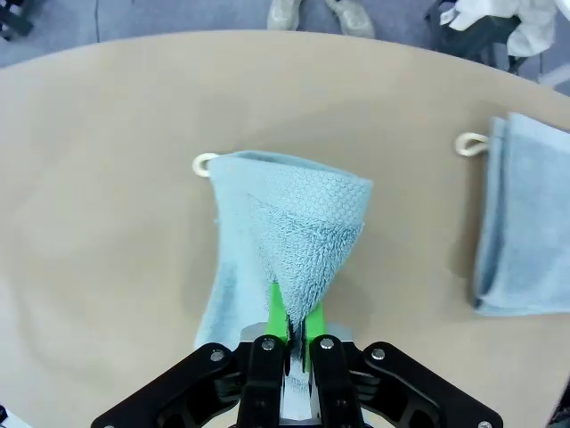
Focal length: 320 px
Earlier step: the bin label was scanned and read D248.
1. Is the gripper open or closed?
Closed, pinching the cloth
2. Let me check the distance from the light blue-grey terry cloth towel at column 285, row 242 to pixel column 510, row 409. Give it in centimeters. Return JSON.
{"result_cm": 36.8}
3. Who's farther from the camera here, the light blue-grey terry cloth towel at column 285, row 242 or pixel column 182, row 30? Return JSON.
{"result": "pixel column 182, row 30"}
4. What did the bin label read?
D248
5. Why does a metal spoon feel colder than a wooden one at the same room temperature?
Metal conducts heat away from your hand faster than wood does.
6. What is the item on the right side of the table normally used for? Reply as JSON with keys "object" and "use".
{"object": "towel", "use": "drying or wiping things"}
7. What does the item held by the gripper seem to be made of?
It seems to be made of soft terry cloth.
